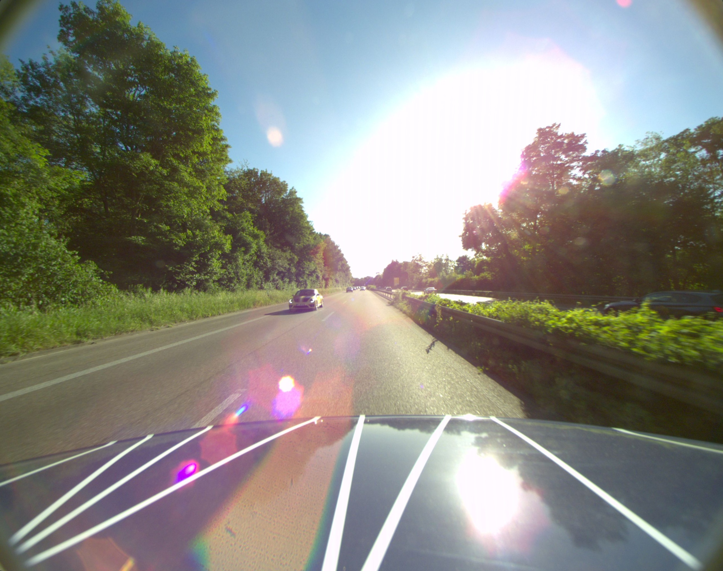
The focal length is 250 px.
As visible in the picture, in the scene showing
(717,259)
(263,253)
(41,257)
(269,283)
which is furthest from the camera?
(269,283)

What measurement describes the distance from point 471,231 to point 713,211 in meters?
19.5

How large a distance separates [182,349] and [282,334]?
300 cm

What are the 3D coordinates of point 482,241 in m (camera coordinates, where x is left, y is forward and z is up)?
(-14.25, 30.38, 5.61)

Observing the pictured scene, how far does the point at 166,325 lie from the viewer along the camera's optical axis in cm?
1115

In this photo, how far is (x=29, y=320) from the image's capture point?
25.4 ft

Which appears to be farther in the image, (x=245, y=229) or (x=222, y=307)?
(x=245, y=229)

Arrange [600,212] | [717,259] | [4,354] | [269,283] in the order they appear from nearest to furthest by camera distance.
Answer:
[4,354] < [717,259] < [600,212] < [269,283]

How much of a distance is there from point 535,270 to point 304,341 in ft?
94.8

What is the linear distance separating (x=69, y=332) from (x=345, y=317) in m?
9.82

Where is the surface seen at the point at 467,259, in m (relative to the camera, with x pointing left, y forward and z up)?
(-32.58, 79.53, 9.09)

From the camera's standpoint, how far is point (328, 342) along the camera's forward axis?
7692 mm

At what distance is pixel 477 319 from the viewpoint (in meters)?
6.67

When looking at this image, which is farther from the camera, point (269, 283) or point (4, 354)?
point (269, 283)

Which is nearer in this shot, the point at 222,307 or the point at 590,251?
the point at 222,307

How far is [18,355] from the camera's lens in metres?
6.36

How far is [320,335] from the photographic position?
8.86 metres

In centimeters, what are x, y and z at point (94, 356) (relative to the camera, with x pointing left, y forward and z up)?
(725, 686, -183)

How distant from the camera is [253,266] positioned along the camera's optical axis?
29779 millimetres

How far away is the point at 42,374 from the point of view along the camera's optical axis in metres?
5.42

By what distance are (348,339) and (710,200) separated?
23.9 metres

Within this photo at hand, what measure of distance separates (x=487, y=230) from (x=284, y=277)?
2861 centimetres

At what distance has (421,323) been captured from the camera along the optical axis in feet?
32.8
